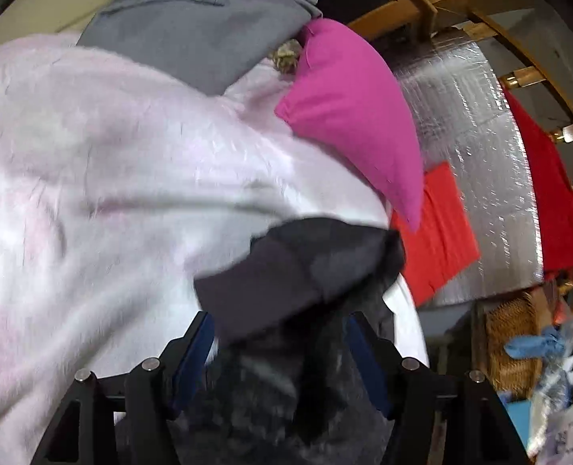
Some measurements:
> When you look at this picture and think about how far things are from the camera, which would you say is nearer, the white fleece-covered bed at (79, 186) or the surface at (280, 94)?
the white fleece-covered bed at (79, 186)
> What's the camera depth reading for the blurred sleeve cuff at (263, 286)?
166 millimeters
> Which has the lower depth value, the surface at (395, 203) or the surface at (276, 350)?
the surface at (276, 350)
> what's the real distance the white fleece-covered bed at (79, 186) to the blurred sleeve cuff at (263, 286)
175 millimeters
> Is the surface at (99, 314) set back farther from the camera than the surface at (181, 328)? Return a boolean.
false
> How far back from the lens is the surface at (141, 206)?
186 millimeters
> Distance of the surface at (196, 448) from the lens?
128 millimeters
